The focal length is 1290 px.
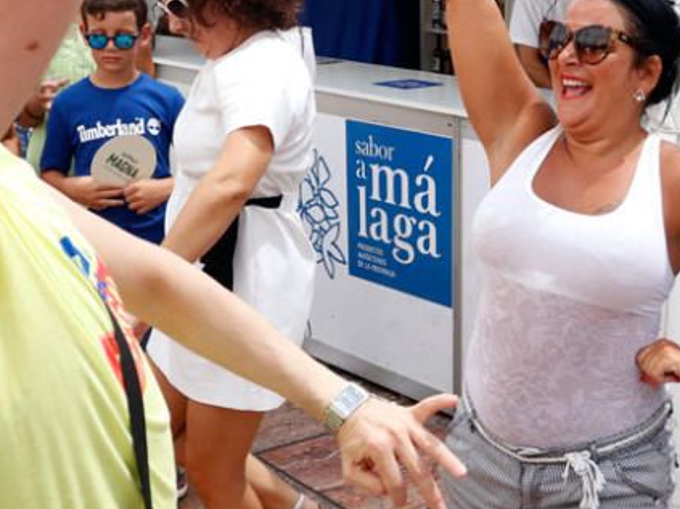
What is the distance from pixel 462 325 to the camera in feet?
16.3

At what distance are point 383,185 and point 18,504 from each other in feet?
12.8

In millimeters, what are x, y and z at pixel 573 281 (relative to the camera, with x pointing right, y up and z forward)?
(455, -53, 2505)

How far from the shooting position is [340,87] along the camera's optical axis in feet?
17.9

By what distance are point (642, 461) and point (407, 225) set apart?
8.74 ft

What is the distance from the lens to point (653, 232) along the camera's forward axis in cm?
249

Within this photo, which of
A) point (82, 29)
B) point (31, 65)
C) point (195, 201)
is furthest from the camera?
point (82, 29)

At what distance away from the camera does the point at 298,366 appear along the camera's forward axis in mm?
1685

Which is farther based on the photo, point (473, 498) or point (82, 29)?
point (82, 29)

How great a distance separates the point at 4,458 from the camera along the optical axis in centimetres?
135

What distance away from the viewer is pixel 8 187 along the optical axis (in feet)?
4.79

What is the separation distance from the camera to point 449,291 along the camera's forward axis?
497cm

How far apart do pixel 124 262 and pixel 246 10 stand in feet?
6.56

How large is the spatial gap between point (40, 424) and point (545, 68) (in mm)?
5013

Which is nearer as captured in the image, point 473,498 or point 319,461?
point 473,498

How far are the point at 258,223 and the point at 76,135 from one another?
0.95 metres

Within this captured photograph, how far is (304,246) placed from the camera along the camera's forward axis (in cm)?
373

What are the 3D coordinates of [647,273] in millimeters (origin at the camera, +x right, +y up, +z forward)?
(596, -38, 2485)

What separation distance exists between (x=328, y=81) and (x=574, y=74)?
3174 millimetres

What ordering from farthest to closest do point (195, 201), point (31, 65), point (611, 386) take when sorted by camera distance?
point (195, 201)
point (611, 386)
point (31, 65)

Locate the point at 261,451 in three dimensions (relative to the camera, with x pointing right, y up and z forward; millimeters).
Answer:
(-299, -758, 5049)

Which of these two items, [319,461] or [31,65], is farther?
[319,461]

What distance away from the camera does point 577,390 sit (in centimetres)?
252
